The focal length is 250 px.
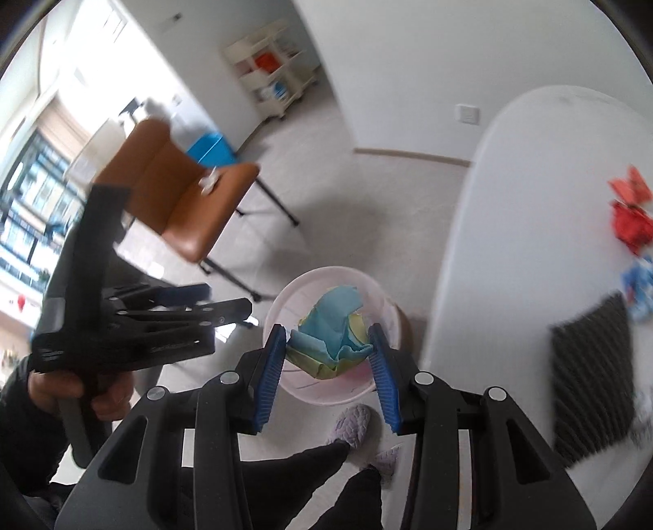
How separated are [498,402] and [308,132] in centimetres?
188.8

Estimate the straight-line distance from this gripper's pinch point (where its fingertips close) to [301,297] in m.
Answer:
0.39

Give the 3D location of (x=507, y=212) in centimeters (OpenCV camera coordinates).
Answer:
(16.6, -5.1, 18.3)

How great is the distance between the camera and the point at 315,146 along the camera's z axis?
4.992 ft

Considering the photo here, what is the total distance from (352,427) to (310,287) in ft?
1.86

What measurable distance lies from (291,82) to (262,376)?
238.8 cm

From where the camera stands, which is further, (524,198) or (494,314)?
(524,198)

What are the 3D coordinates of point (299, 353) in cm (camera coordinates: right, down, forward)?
(-1.2, 3.8, 10.7)

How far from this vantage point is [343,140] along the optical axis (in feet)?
4.78

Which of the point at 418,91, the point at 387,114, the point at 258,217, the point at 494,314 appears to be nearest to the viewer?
the point at 494,314

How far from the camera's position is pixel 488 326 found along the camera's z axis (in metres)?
0.15

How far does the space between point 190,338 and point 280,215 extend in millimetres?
1280

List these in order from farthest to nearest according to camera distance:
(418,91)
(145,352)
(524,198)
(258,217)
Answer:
(258,217) → (418,91) → (524,198) → (145,352)

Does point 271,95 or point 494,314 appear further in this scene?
point 271,95

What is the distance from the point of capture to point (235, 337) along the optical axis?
3.670 feet

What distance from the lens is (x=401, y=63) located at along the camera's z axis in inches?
28.72

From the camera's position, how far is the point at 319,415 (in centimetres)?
84.1

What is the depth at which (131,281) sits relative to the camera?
0.82 m

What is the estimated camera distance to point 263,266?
123.6cm

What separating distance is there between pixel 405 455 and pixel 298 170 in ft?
5.04

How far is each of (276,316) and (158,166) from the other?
0.93 meters

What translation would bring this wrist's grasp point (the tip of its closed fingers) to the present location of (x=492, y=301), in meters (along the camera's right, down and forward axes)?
(0.125, -0.011, 0.032)

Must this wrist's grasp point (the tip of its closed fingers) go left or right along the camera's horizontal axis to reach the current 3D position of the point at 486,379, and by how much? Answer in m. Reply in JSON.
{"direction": "right", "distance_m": 0.112}

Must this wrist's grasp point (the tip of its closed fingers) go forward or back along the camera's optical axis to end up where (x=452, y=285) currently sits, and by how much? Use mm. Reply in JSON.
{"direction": "forward", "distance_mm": 48}

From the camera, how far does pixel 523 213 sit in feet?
0.58

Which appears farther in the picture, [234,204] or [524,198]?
[234,204]

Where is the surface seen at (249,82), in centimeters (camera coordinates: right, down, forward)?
(-61.8, -148.8, 154.6)
